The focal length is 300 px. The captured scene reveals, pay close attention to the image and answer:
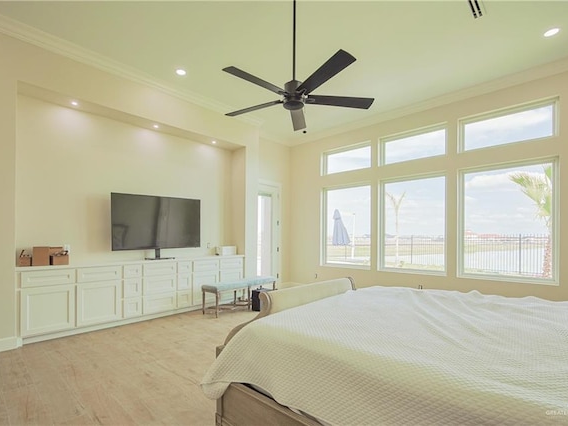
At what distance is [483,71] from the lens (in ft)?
13.8

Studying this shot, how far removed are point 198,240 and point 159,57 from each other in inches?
112

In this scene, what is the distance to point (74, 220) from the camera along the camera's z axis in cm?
406

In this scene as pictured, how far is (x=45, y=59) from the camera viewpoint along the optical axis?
11.7 feet

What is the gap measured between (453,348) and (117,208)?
430 centimetres

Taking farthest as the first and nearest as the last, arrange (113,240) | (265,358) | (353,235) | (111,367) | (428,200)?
(353,235)
(428,200)
(113,240)
(111,367)
(265,358)

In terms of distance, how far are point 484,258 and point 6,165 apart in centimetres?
635

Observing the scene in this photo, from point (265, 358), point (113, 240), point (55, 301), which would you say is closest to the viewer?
point (265, 358)

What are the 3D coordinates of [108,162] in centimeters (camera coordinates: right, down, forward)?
(-255, -73, 441)

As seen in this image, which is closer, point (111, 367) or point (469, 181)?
point (111, 367)

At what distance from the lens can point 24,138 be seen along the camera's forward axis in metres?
3.70

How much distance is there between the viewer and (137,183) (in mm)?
4700

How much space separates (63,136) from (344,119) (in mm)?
4598

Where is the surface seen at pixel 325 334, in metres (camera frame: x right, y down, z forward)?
(0.22, 0.65, 1.64)

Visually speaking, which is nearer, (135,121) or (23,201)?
(23,201)

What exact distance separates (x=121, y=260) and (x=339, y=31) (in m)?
4.19

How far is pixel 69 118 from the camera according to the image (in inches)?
160

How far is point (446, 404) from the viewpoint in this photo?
1.11 metres

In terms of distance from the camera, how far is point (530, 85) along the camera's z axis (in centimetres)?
425

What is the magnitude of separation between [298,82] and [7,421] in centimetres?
335

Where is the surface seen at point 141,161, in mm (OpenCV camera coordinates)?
(-2240, -810, 4778)

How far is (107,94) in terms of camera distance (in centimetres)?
407

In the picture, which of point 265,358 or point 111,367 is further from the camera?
point 111,367
